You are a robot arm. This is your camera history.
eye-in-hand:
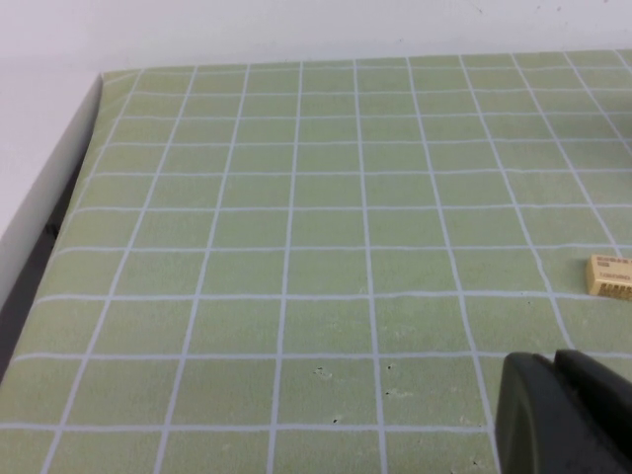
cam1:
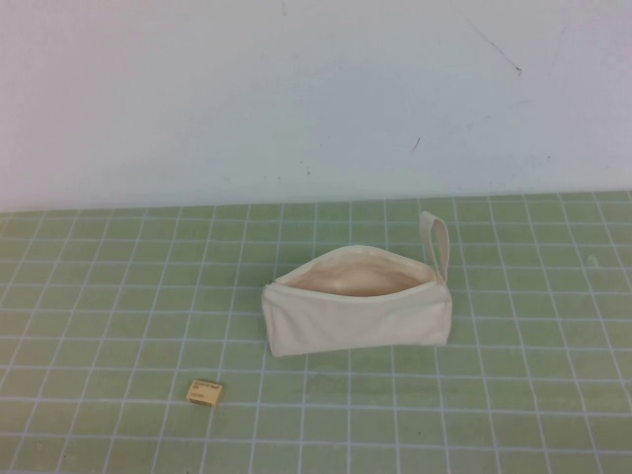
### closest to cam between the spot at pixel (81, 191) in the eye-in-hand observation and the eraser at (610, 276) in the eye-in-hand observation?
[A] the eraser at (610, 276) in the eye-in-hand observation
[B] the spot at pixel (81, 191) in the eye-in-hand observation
A

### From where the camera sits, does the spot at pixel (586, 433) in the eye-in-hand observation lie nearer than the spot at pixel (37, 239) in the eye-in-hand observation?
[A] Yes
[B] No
A

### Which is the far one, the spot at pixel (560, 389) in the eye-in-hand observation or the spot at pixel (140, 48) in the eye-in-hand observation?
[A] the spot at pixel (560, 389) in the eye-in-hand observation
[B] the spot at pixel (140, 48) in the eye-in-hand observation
B

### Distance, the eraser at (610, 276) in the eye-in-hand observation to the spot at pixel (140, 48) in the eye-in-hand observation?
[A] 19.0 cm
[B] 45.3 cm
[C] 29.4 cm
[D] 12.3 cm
B

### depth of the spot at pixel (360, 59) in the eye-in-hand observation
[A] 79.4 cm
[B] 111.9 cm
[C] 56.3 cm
C

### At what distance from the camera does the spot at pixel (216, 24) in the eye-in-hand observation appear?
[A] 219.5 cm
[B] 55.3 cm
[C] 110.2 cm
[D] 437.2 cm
B

